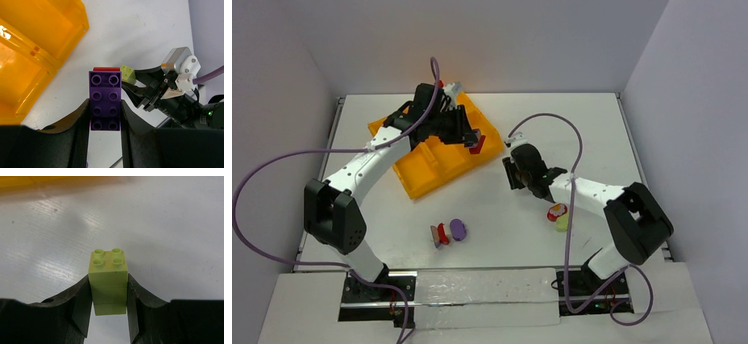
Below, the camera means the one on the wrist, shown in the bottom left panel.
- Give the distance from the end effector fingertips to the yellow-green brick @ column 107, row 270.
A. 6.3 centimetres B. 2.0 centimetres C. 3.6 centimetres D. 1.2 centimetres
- C. 3.6 centimetres
